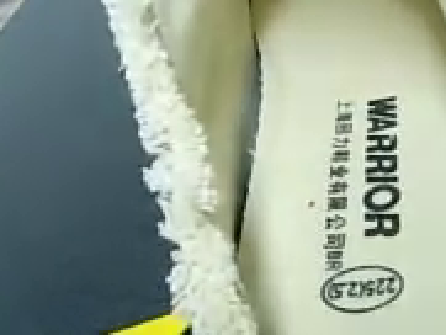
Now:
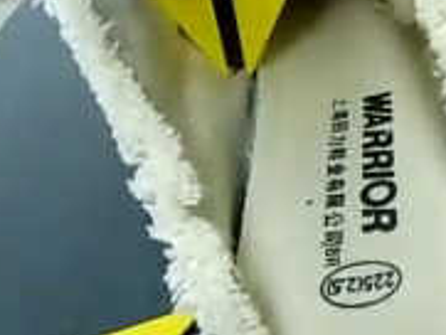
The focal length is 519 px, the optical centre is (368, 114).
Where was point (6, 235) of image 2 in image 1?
[6, 235]
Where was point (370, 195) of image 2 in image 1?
moved
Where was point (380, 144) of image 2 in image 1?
moved
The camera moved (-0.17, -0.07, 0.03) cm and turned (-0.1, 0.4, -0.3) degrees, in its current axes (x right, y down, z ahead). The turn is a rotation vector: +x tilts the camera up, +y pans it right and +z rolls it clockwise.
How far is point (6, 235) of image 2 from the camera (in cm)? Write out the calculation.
In image 1: (6, 235)
Lens distortion: too large to triangulate
Depth ≈ 15.4 cm
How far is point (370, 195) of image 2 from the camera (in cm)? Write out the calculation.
In image 1: it moved, so can't triangulate
Depth ≈ 11.7 cm
